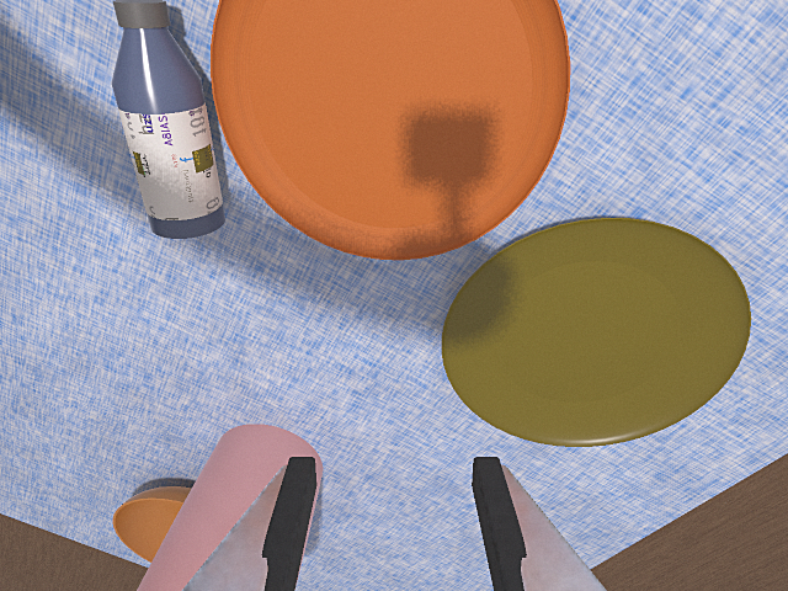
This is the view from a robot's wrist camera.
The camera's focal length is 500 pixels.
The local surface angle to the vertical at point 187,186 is 50°.
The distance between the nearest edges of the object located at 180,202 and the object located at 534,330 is 19.2 cm.
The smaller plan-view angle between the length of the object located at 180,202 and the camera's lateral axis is 88°.
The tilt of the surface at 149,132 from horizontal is 5°.
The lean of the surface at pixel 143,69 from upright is 61°.
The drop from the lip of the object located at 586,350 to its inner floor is 1.6 cm.
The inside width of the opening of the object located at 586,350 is 24.4 cm.
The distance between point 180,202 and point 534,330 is 30.3 cm.
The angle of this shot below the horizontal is 55°.
